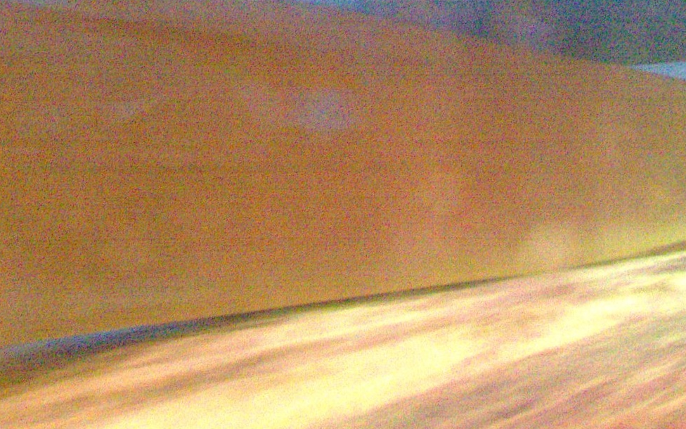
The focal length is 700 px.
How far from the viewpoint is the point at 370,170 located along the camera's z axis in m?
5.12

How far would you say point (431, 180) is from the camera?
5513mm

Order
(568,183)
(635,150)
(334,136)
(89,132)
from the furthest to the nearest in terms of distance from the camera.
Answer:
(635,150) > (568,183) > (334,136) > (89,132)

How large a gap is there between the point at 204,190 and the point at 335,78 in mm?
1265

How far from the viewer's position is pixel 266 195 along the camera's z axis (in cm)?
455

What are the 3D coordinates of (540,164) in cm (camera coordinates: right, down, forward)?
(183, -44, 640)

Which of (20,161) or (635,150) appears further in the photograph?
(635,150)

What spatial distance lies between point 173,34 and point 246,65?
51 cm

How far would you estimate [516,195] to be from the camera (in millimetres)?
6202

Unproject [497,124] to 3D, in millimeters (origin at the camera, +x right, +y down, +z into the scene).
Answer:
(1334, -746, 5957)

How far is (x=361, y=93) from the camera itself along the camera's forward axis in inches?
197

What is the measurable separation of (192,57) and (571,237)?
13.8 feet

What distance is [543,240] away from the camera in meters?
6.48

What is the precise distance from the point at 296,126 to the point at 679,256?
490 cm

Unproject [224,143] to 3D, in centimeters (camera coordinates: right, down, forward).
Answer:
(-73, -42, 433)

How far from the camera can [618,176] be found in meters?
7.27

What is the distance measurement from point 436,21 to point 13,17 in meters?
3.89

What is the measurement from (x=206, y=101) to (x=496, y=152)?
9.18ft

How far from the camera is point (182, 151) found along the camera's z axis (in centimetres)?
412

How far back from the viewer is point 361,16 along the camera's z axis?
4964 mm

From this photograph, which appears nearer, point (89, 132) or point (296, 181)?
point (89, 132)

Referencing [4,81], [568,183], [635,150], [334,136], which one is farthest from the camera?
[635,150]

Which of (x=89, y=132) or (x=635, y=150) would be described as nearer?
(x=89, y=132)
